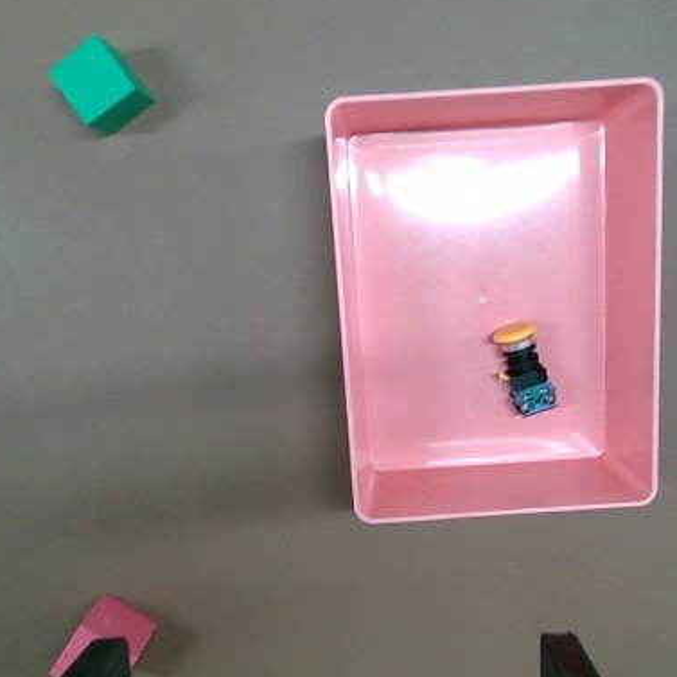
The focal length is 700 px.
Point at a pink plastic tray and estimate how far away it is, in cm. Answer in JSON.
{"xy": [492, 209], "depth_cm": 60.0}
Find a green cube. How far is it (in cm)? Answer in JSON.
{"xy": [97, 79], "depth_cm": 53.1}
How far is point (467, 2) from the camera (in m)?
0.566
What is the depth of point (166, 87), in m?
0.578
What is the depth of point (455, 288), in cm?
61.6
